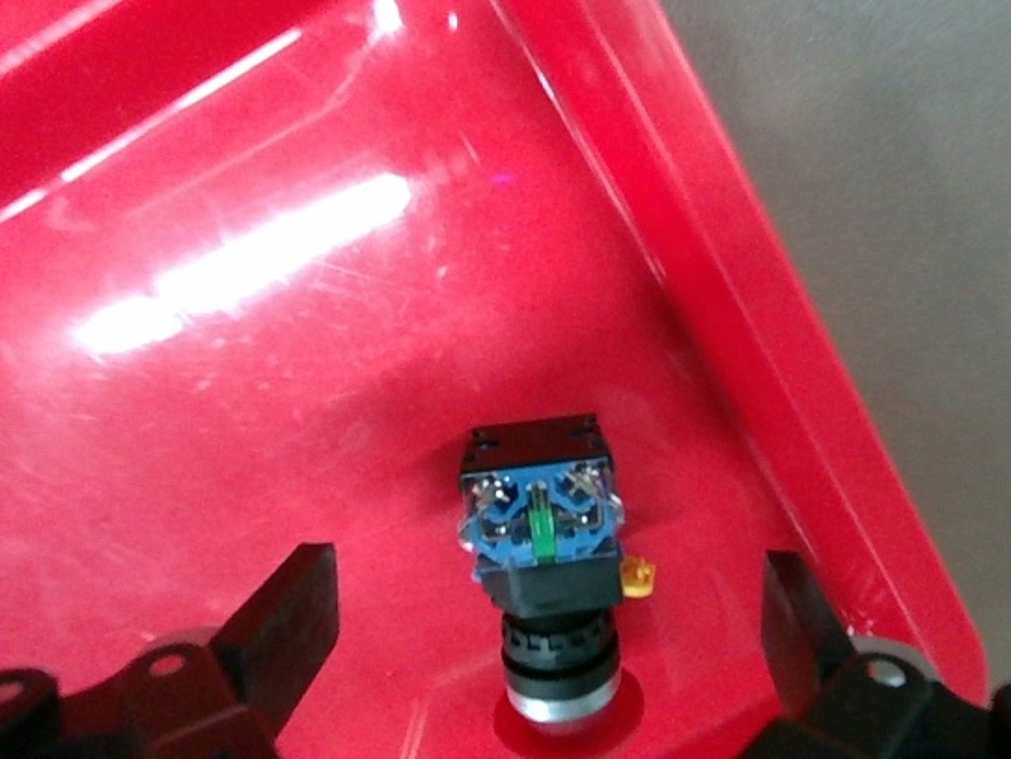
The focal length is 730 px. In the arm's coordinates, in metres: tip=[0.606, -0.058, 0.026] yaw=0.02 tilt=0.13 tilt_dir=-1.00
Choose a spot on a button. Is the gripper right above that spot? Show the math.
Button: pixel (541, 558)
Where the gripper would land: (551, 592)
Error right in the image ≈ -0.002 m
Error up in the image ≈ 0.009 m
Image right, in the arm's axes = (cos(yaw), sin(yaw)) = (cos(0.02), sin(0.02)) = (1.000, 0.020)
Image up, in the arm's axes = (-sin(yaw), cos(yaw)) = (-0.020, 1.000)
Move = error right × image right + error up × image up = -0.002 × (1.000, 0.020) + 0.009 × (-0.020, 1.000) = (-0.002, 0.009) m
Target = tip + move = (0.606, -0.058) + (-0.002, 0.009) = (0.604, -0.049) m
Length of the move = √((-0.002)² + 0.009²) = 0.009 m
Lined up (within 0.02 m)? 0.009 < 0.02, so yes
